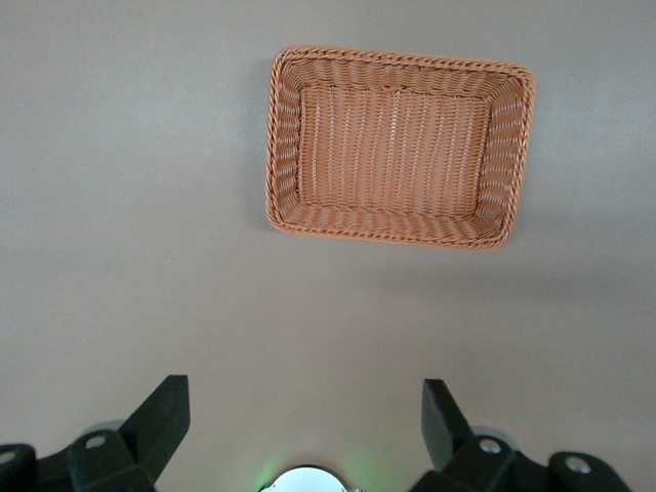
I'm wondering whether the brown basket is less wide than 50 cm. yes
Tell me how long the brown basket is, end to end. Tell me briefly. Probably 34.4 cm.
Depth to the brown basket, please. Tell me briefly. Roughly 58.7 cm.
